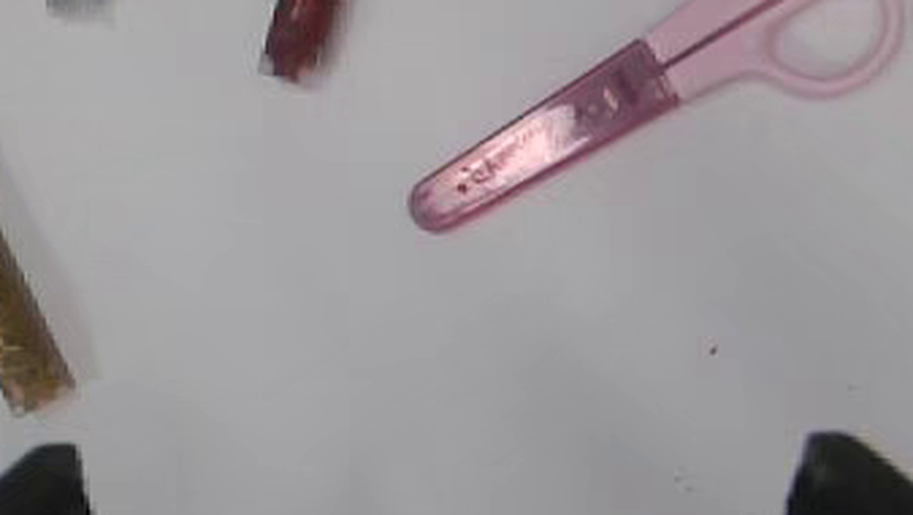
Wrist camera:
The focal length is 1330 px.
> teleop check: sideways distance from claw to the pink scissors near (667, 88)?
A: 2.3 inches to the right
B: 2.3 inches to the left
A: 2.3 inches to the right
> Advance the TCP 20 inches along its approach direction: would it remain short of the pink scissors near (667, 88)?
A: Yes
B: No
B: No
